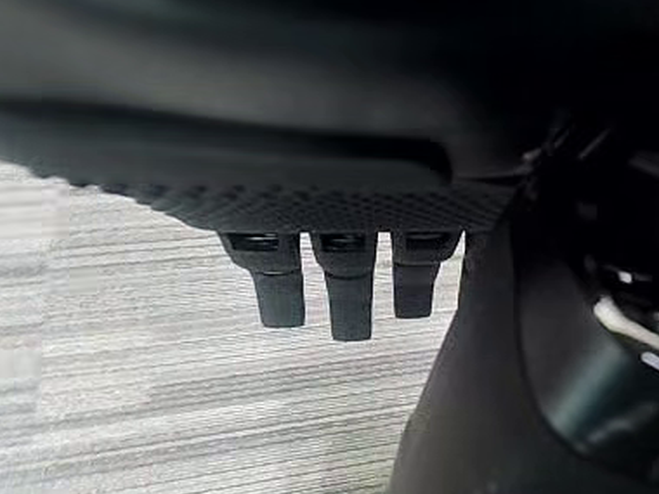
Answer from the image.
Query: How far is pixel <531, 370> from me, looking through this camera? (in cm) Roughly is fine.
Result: approx. 5 cm
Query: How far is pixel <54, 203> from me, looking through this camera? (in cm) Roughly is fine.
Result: approx. 64 cm
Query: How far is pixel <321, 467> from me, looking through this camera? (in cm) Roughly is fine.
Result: approx. 53 cm
